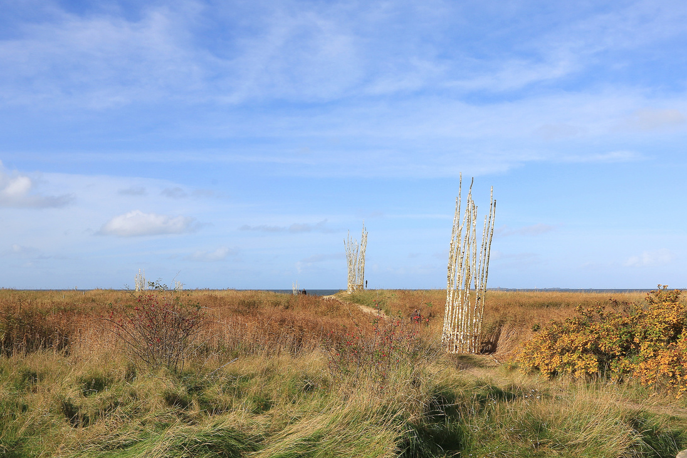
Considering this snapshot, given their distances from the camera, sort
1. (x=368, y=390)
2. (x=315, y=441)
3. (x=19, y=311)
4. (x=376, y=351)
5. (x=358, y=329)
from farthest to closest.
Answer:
(x=19, y=311), (x=358, y=329), (x=376, y=351), (x=368, y=390), (x=315, y=441)

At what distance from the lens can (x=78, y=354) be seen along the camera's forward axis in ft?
29.4

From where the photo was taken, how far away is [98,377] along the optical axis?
23.8 ft

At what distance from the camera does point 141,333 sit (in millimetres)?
8461

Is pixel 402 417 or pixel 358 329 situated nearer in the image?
pixel 402 417

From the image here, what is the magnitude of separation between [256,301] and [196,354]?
39.7 feet

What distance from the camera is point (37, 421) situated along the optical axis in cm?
564

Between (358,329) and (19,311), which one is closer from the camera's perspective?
(358,329)

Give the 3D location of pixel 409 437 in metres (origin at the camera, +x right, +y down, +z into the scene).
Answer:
(0.61, 1.95, 4.95)

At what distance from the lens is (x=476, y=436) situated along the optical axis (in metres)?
5.29

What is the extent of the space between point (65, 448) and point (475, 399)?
437 centimetres

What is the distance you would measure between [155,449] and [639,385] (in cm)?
709

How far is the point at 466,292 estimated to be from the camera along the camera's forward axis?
12170mm

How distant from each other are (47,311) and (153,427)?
36.6 feet

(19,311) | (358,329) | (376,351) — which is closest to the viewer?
(376,351)

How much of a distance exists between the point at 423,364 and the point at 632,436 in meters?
3.14

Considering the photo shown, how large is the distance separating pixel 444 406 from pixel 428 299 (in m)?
16.2

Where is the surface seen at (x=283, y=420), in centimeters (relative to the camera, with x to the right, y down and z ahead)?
(-61, 196, 554)

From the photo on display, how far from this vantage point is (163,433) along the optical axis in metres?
5.08

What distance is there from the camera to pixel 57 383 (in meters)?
6.69

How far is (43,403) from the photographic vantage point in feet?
19.6

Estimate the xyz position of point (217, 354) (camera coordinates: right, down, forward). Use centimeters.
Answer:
(-203, 208, 903)

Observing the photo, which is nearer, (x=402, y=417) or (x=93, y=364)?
(x=402, y=417)
